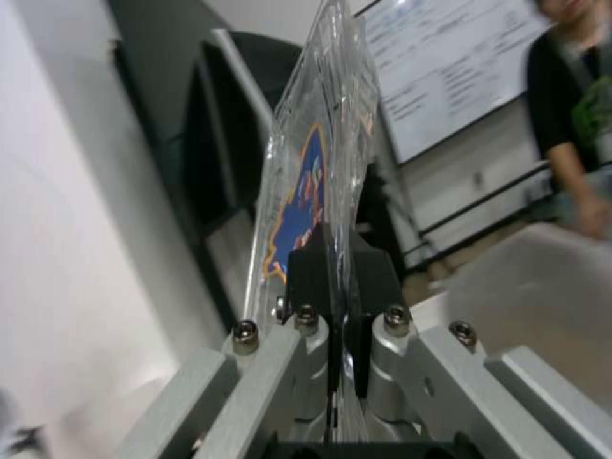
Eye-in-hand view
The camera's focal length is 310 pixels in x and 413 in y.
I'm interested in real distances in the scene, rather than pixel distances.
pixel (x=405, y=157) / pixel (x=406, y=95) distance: 0.34 m.
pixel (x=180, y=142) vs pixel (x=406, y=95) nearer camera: Pixel (x=180, y=142).
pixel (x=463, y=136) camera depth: 2.41 m.
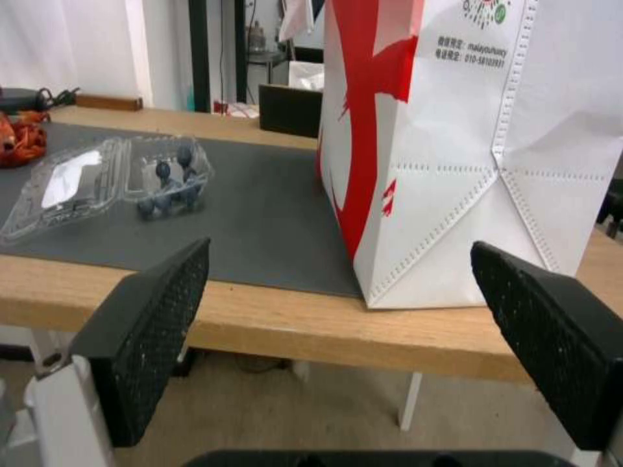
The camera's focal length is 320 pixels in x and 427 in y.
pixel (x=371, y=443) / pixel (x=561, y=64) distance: 1.06 m.
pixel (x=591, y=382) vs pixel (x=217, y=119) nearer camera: Pixel (x=591, y=382).
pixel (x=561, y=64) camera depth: 0.22 m.
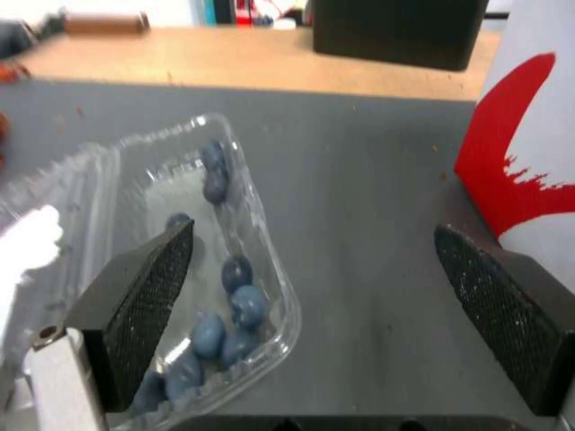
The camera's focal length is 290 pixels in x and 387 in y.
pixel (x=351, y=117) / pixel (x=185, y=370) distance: 0.27 m.
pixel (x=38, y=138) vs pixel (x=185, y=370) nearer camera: Pixel (x=185, y=370).
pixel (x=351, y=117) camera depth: 0.34 m.
